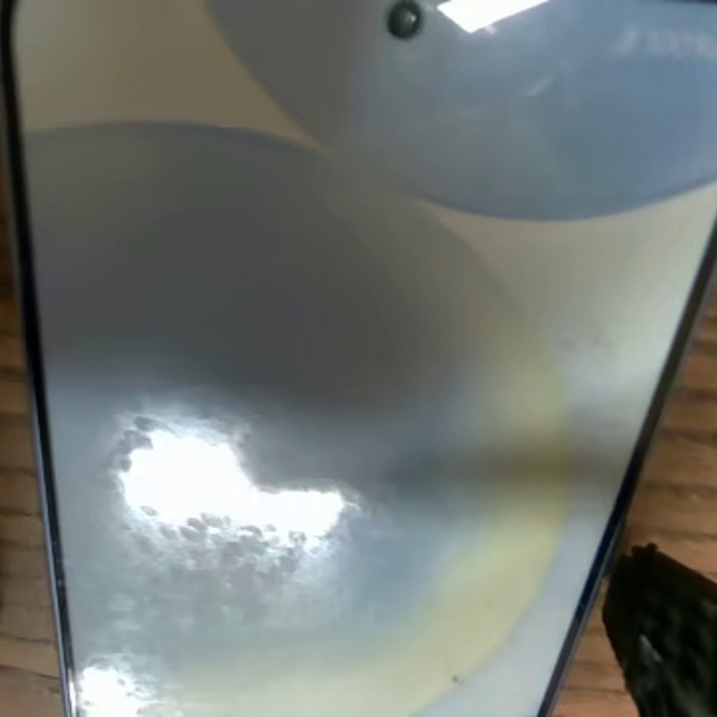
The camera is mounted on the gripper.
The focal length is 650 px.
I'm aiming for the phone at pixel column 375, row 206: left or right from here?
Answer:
Right.
